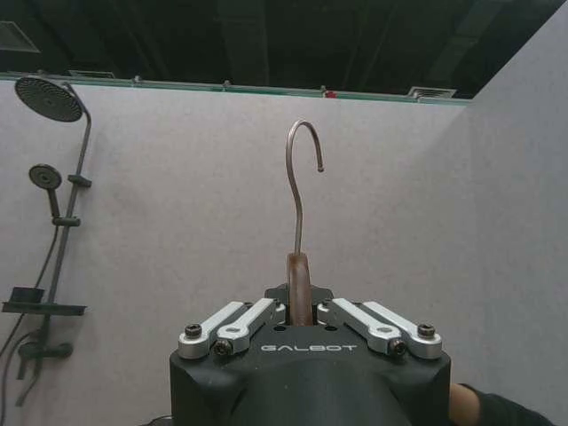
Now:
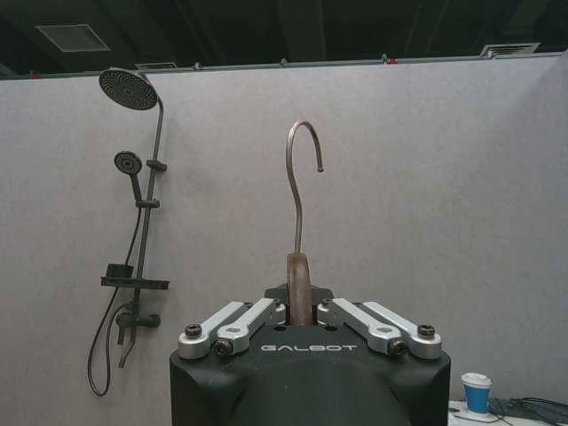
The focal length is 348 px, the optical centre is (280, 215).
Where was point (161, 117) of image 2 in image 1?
[88, 131]
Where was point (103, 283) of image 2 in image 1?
[5, 309]
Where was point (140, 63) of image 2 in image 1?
[74, 69]
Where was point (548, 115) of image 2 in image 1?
[458, 156]
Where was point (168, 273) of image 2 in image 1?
[84, 298]
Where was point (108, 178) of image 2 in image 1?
[22, 192]
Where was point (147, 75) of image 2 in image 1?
[74, 86]
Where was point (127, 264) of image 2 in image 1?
[37, 287]
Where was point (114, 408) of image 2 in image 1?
out of view
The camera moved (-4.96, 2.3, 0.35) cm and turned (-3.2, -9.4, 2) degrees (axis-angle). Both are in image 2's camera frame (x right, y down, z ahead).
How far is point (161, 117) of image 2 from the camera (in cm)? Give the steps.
Match in image 1: (88, 131)
Lens distortion: small
Without the rotation = (88, 131) rotated by (3.2, 9.4, -2) degrees = (152, 122)
Disparity in x = 152 - 161 = -9 px, too small to triangulate
Depth by eye ≈ 168.4 cm
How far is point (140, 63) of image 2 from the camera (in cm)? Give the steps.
Match in image 1: (74, 69)
Lens distortion: small
Without the rotation = (74, 69) rotated by (3.2, 9.4, -2) degrees = (136, 64)
Disparity in x = 136 - 140 = -4 px, too small to triangulate
Depth by eye ≈ 420.3 cm
